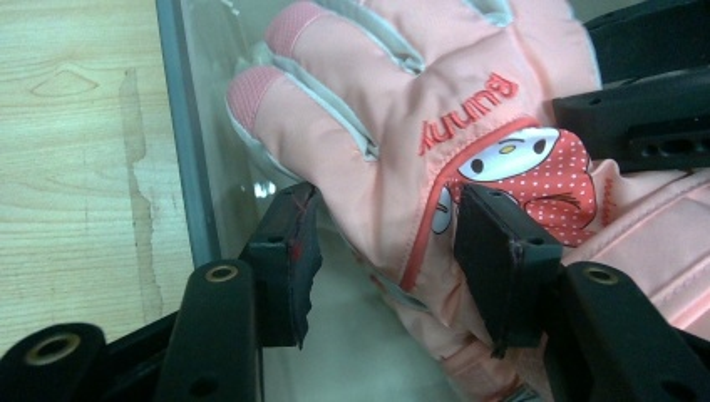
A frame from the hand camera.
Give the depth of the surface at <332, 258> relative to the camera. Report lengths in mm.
180 millimeters
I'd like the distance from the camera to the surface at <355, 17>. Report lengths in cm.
11.6 centimeters
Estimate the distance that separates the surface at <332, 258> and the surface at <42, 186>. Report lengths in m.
0.146 meters
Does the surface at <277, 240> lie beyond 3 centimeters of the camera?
yes
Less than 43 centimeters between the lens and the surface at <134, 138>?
yes
